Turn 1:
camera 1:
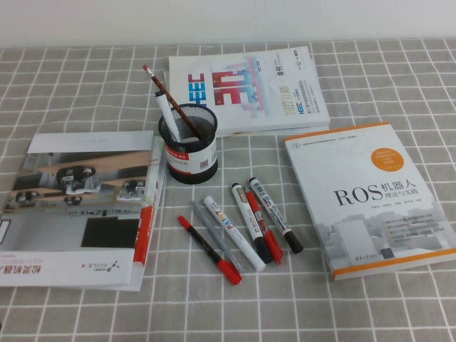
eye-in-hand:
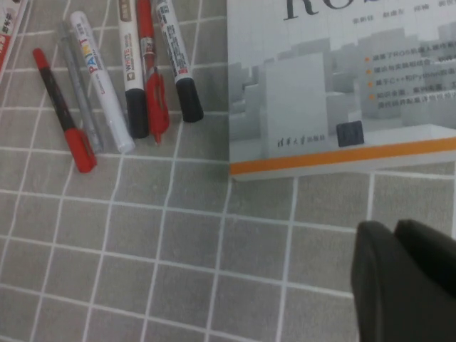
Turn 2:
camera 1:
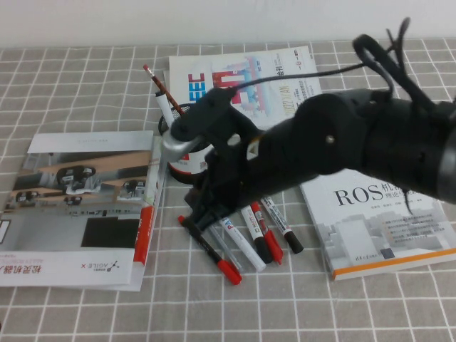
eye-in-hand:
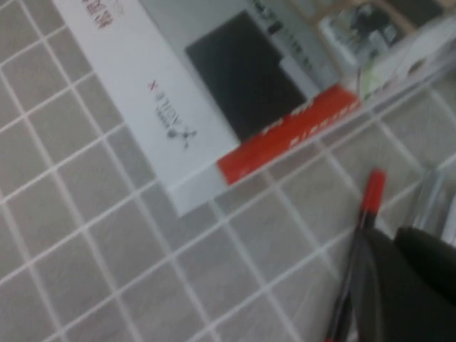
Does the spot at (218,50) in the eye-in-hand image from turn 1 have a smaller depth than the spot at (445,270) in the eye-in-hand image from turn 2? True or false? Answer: False
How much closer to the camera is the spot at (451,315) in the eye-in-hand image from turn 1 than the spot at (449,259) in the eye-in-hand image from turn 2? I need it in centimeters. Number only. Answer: 2.1
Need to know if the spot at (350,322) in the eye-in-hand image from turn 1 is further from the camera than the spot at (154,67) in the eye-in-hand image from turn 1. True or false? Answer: False
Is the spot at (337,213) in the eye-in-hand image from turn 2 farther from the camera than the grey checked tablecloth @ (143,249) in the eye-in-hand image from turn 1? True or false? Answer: False
